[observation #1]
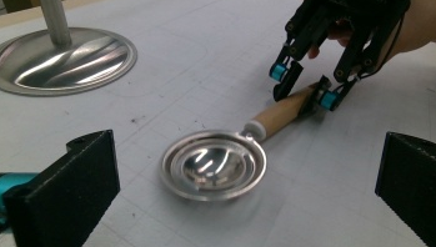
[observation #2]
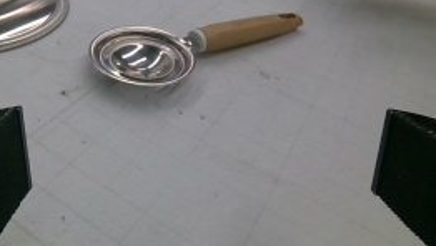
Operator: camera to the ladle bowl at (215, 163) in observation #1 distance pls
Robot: 200 mm
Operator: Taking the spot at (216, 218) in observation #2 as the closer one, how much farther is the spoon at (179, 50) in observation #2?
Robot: 86 mm
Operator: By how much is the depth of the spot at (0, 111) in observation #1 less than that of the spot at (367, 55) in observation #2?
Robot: 118 mm
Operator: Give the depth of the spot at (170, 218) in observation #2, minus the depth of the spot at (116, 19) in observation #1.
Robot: -212 mm
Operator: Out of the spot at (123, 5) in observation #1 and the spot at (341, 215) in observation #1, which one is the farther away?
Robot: The spot at (123, 5) in observation #1
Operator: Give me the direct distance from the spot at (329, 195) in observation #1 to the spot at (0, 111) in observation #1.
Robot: 266 mm
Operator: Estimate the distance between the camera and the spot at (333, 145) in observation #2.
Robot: 241 mm
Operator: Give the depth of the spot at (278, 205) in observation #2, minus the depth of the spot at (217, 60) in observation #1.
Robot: -130 mm
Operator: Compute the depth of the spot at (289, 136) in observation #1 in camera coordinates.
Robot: 235 mm
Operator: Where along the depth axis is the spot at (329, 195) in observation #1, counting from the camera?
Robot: 192 mm
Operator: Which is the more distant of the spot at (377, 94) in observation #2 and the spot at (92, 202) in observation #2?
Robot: The spot at (377, 94) in observation #2
